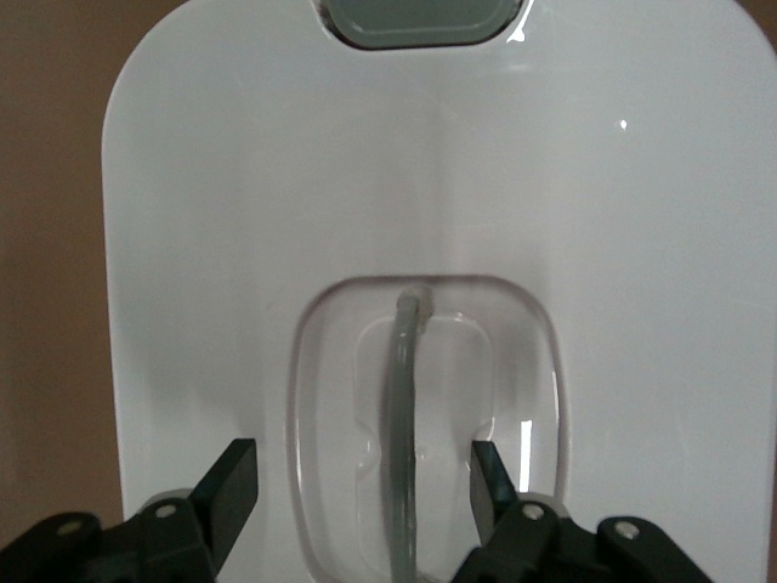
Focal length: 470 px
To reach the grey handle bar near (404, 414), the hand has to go right.
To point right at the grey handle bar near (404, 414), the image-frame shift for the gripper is up.
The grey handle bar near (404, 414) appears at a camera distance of 6.5 in.
